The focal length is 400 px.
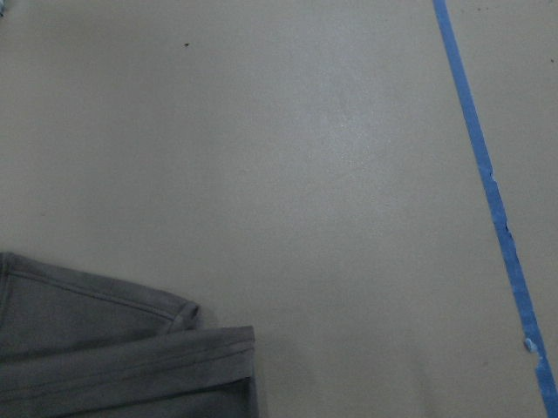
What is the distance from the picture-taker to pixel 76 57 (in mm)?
338

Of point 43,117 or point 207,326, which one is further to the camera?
point 43,117

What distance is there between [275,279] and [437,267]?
0.360ft

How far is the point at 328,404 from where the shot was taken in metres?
0.249

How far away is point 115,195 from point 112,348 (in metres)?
0.108

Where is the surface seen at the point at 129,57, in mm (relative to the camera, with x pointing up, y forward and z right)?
(125, 336, -126)

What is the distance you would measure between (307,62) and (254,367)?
0.772 feet

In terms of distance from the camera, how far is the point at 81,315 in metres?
0.271

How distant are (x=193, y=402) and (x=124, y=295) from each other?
3.32 inches

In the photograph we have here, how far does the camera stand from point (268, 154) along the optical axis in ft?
0.999

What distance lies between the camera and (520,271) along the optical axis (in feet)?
0.888

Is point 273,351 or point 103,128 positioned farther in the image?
point 103,128

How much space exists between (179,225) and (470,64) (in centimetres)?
26.1

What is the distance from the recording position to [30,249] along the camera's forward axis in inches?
11.33

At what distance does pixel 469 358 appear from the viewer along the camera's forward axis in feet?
0.835

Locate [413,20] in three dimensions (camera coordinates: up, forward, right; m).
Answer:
(0.158, 0.339, 0.112)

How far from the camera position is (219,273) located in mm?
278

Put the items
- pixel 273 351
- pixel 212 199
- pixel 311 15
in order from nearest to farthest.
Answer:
pixel 273 351 → pixel 212 199 → pixel 311 15

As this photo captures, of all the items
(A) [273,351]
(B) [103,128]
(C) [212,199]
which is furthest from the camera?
(B) [103,128]

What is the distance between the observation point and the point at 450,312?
0.866ft

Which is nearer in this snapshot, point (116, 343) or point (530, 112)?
point (116, 343)

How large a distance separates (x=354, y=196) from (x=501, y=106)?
0.452 ft

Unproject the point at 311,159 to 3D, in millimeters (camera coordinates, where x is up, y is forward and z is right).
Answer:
(36, 302, 24)
